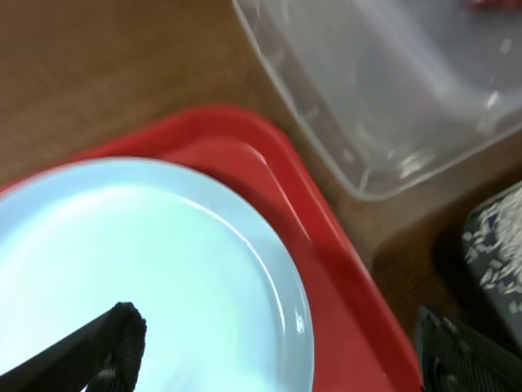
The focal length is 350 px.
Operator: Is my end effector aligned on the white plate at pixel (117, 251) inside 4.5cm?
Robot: no
